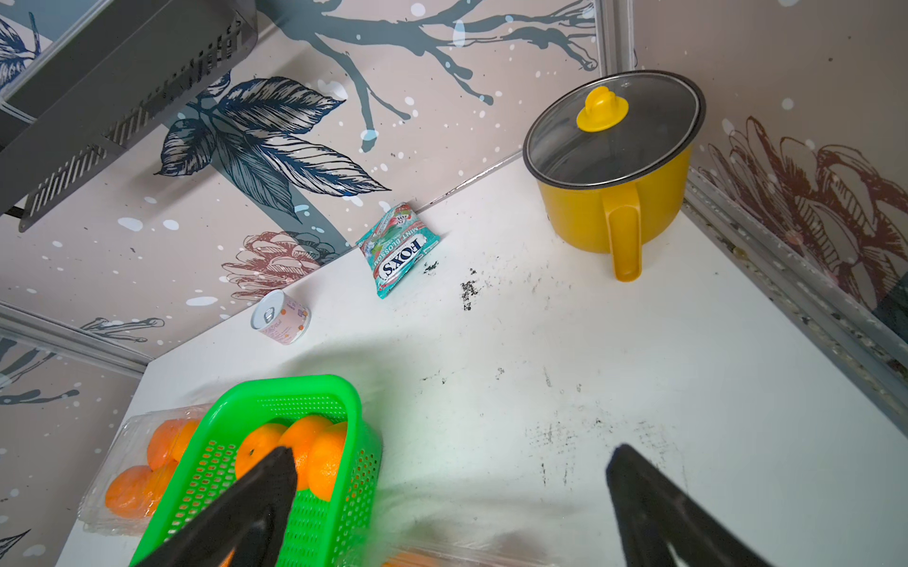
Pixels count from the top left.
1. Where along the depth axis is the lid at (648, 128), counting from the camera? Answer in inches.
roughly 12.0 in
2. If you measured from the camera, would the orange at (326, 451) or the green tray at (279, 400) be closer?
the orange
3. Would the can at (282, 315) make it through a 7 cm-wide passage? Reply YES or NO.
NO
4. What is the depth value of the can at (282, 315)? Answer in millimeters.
roughly 543 mm
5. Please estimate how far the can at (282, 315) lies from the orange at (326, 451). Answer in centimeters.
roughly 28.3 cm
